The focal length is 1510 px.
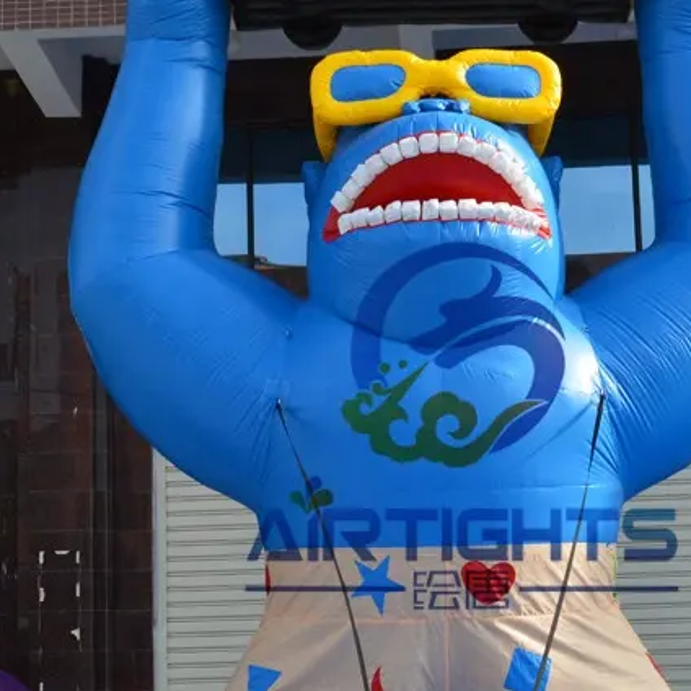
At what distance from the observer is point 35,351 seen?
888 centimetres

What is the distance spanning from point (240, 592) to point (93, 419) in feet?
4.24

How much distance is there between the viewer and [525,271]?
4.43 meters

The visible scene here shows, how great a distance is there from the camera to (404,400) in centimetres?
427

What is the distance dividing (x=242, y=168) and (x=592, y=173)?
208 centimetres

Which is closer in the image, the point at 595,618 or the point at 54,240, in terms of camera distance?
the point at 595,618

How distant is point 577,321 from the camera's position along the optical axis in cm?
455

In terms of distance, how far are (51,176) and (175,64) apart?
442cm

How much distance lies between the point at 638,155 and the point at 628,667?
5152 millimetres

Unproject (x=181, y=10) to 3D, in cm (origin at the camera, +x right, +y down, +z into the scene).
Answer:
(-51, -105, 485)

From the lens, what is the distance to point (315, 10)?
188 inches

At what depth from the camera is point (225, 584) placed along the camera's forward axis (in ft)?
28.4

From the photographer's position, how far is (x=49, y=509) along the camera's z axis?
8631 mm

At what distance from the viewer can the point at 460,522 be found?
420 cm

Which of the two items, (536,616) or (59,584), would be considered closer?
(536,616)

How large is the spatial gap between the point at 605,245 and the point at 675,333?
14.4 ft

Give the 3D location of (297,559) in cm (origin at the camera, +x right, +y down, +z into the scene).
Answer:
(-14, 62, 437)

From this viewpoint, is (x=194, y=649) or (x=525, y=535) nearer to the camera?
(x=525, y=535)

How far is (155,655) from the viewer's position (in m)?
8.55

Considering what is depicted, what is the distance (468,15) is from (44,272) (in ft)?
15.4

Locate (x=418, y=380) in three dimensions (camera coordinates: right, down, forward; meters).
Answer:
(0.21, 0.10, 4.28)
